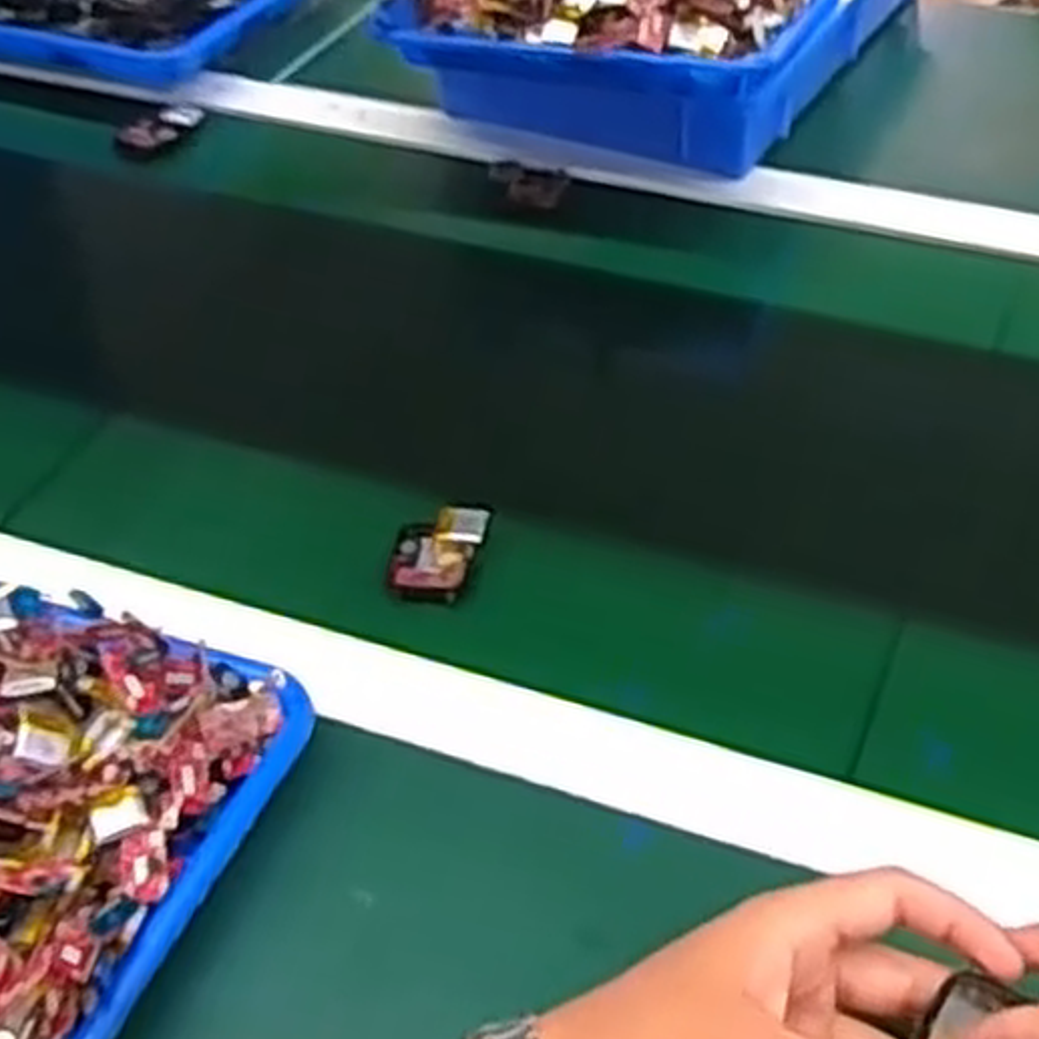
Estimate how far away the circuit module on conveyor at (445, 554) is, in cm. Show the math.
Endpoints: (389, 554), (479, 554)
Actual size ≈ 4.1 cm
Size in pixels = 479 - 389 = 90 px
Focal length ≈ 1470 px
Depth = focal length × actual size / size in pixels = 1470 × 4.1 / 90 = 67.0 cm
